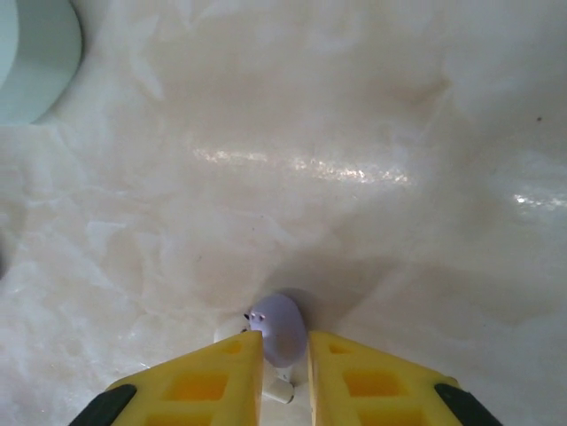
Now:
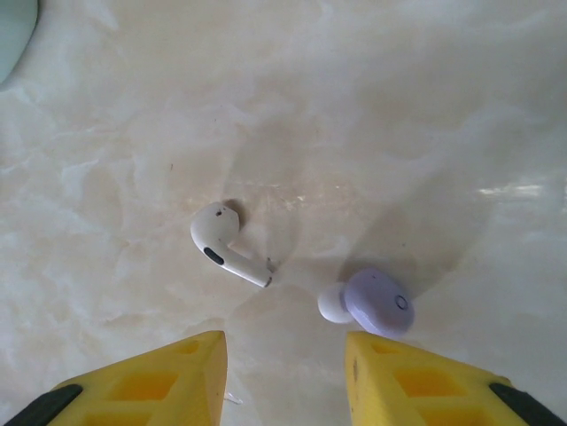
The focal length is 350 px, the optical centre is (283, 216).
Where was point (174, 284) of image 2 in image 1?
hidden
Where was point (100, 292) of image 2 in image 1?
[113, 344]
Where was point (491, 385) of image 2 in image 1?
on the gripper
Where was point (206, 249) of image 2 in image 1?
hidden
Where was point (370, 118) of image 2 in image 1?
[421, 284]
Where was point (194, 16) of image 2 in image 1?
[248, 114]
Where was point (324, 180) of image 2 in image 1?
[357, 326]
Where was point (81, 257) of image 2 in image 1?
[98, 308]
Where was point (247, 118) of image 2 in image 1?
[287, 239]
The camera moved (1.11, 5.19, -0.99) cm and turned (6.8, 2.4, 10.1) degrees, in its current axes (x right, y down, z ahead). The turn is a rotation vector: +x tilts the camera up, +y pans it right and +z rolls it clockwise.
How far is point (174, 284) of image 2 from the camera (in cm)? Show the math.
Same point in image 1: hidden, so can't triangulate
Estimated depth: about 13.4 cm
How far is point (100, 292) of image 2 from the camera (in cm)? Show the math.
Same point in image 1: (113, 344)
Lens distortion: small
Corrected for the turn = (113, 344) rotated by (-6.8, -2.4, -10.1) degrees = (115, 429)
Disparity in y = 429 - 292 = 137 px
Pixels from centre = 429 - 216 = 213 px
Depth = (focal length * move down - pixels from centre * move ahead) / disparity = (350 * 5.19 - 213 * (-0.99)) / 137 = (1816.5 - (-210.87)) / 137 = 2027.37 / 137 = 14.8 cm
